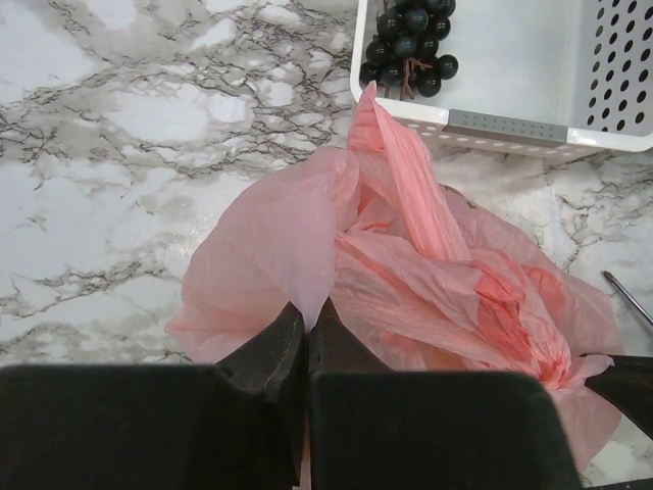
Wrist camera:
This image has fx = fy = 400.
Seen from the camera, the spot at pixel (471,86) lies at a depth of 0.337 meters.
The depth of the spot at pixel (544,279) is 0.241 meters.
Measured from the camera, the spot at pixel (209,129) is 0.327 meters away.
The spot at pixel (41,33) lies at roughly 0.324 meters from the camera.
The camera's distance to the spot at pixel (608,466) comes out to 0.333 meters.
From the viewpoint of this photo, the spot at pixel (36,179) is 0.319 meters away.
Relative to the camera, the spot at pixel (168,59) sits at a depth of 0.328 meters.
